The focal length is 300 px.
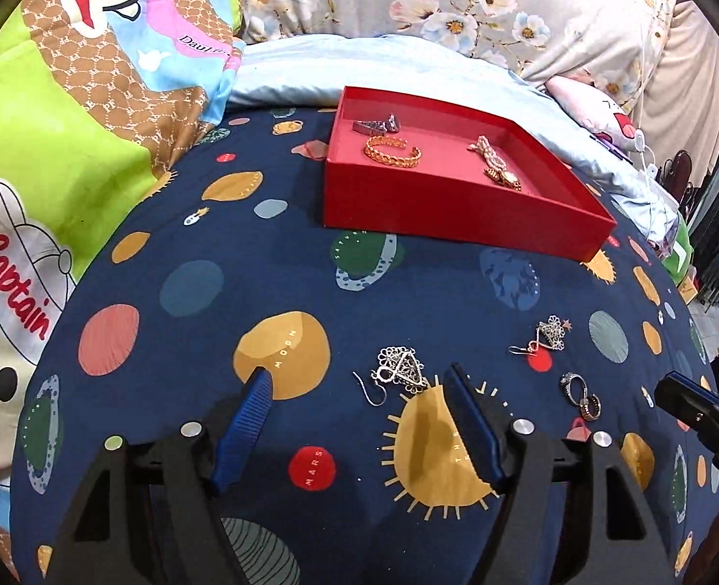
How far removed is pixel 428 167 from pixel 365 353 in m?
0.21

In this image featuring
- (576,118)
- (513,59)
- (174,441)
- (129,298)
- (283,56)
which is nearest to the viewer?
(174,441)

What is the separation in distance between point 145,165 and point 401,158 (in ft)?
0.82

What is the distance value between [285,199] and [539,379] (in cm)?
21.1

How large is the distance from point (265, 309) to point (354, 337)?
0.05 metres

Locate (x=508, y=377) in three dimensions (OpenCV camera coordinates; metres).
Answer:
(0.081, 0.046, 0.141)

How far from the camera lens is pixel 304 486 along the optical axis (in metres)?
0.10

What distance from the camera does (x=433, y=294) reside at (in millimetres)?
169

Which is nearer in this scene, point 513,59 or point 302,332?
point 302,332

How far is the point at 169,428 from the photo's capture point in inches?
4.00

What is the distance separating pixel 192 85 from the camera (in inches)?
10.20

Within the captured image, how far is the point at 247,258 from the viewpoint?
170mm

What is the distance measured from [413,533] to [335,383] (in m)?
0.08

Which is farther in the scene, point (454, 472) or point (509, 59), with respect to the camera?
point (509, 59)

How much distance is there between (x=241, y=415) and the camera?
83mm

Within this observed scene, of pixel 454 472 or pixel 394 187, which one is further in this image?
pixel 394 187

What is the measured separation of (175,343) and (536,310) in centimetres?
21.7

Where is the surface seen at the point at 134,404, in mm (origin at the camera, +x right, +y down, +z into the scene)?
(-107, 54, 104)

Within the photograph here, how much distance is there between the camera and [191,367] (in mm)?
122

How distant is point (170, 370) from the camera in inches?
4.69

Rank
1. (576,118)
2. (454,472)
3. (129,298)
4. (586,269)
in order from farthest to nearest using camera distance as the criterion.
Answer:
(576,118), (586,269), (129,298), (454,472)

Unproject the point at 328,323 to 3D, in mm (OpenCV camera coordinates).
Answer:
(-16, 16, 149)

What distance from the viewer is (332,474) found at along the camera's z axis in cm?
10.4
